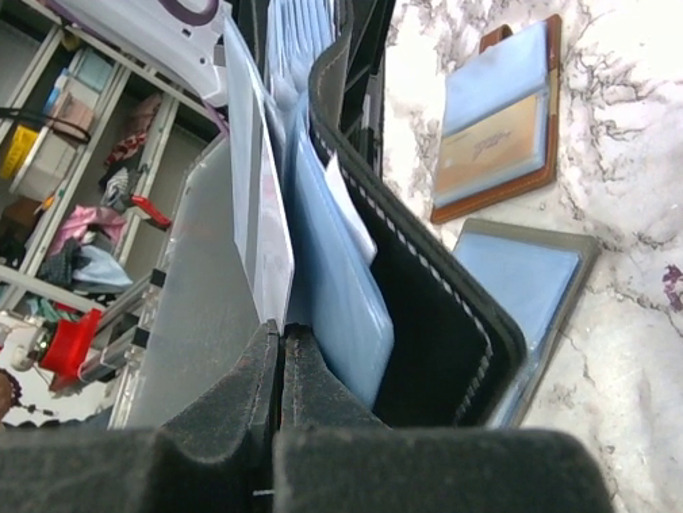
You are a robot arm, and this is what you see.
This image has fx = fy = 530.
Between the point at (348, 183) and the point at (624, 431), the more distant from the lens is the point at (624, 431).
Measured from the camera, the point at (594, 416) is 272 mm away.
The image puts the point at (480, 502) at a depth of 31 mm.
The depth gap between the point at (624, 440) and the farther point at (483, 98) is 176 mm.
